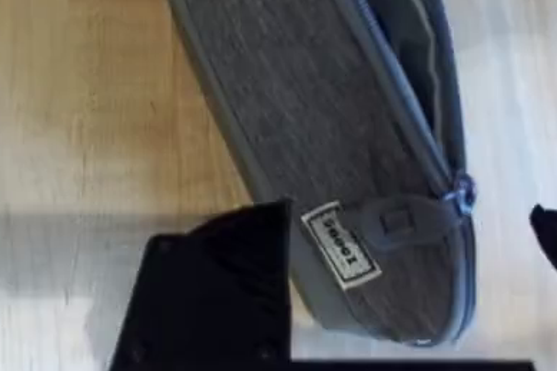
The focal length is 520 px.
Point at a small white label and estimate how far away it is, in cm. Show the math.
Location: (354, 268)
Edge pixels: (319, 208), (363, 283)
Size in the image = sqrt((363 - 319)^2 + (283 - 208)^2) = 87 px
Actual size: about 3.7 cm
Distance = focal length * actual size / size in the image = 520 * 3.7 / 87 = 22.1 cm
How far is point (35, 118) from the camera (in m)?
0.23
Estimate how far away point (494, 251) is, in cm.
29.8
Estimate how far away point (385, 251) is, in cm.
20.5
